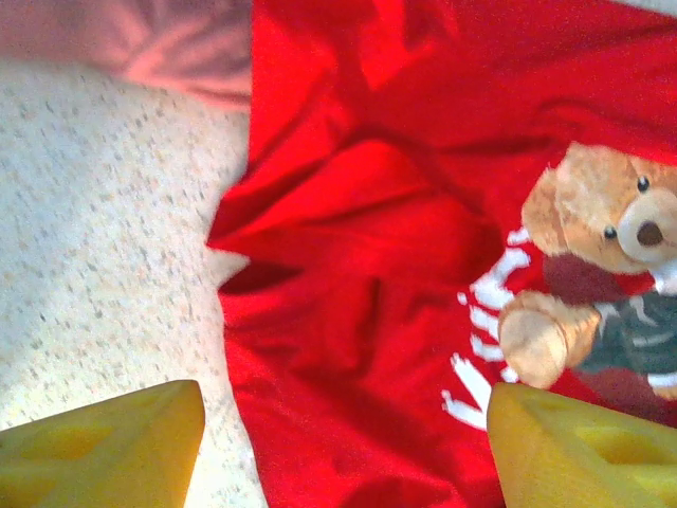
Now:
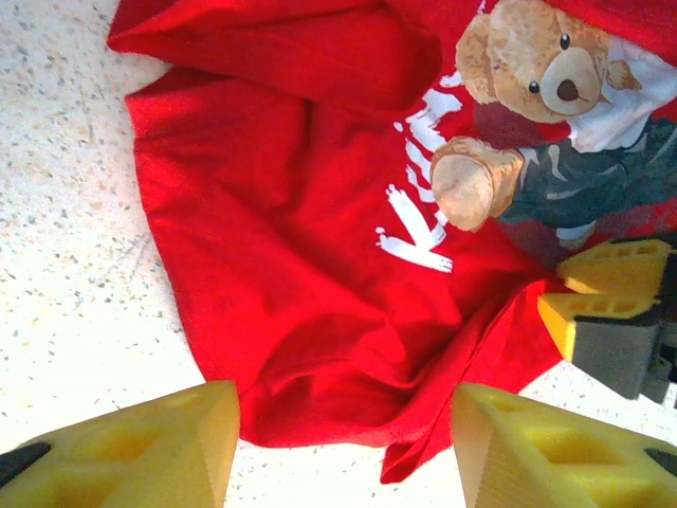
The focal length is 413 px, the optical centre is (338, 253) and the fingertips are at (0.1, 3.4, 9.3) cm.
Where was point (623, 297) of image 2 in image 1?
out of view
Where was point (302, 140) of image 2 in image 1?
[369, 312]
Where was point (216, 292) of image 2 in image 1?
[289, 453]
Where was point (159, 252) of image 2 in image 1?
[241, 417]
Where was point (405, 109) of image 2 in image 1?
[468, 280]
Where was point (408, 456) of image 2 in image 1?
out of view
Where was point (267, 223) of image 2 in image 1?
[336, 397]
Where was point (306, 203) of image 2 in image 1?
[373, 371]
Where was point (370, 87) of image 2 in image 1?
[433, 263]
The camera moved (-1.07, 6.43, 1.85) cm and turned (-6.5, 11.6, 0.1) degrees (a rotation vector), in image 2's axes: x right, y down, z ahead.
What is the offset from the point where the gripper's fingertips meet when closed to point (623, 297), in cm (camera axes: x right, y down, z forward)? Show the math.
Same point in image 1: out of view, so can't triangulate
Depth by eye ≈ 21.9 cm
Right of the camera ≈ 15.3 cm
Down from the camera ≈ 2.4 cm
Offset = (right, down, depth) − fingertips = (15.3, 2.4, 21.9) − (0.1, 3.4, 9.3) = (15.2, -1.0, 12.6) cm
Between the fingers? no
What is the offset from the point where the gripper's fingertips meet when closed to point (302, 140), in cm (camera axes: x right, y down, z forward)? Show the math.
Same point in image 1: (369, 312)
Lens distortion: small
With the camera's turn undone = (369, 312) rotated by (6.5, -11.6, -0.1) degrees = (285, 265)
Parallax in y = 265 − 140 = 125 px
Pixels from centre = 265 − 253 = 12 px
Depth = (focal length × move down − pixels from centre × move ahead) / parallax = (413 × 6.43 − 12 × 1.85) / 125 = (2655.59 − 22.2) / 125 = 2633.39 / 125 = 21.1 cm
Right of the camera = (x − centre x) × depth / focal length = (302 − 338) × 21.1 / 413 = -1.8 cm
Down from the camera = (y − centre y) × depth / focal length = (140 − 253) × 21.1 / 413 = -5.8 cm
Offset = (right, down, depth) − fingertips = (-1.8, -5.8, 21.1) − (0.1, 3.4, 9.3) = (-1.9, -9.2, 11.8) cm
Between the fingers? no
